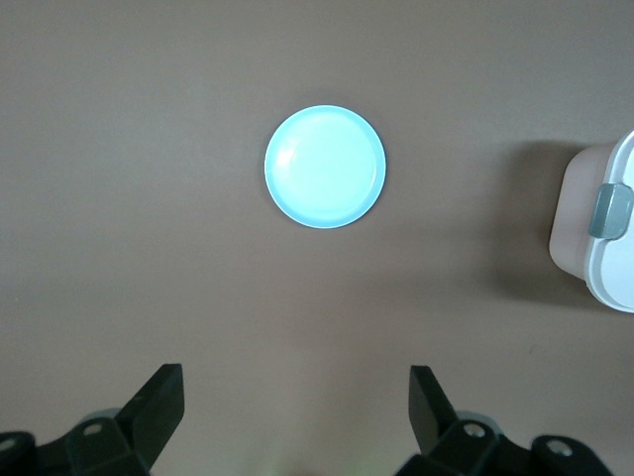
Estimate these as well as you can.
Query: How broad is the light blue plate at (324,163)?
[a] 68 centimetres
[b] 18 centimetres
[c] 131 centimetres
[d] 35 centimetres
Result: b
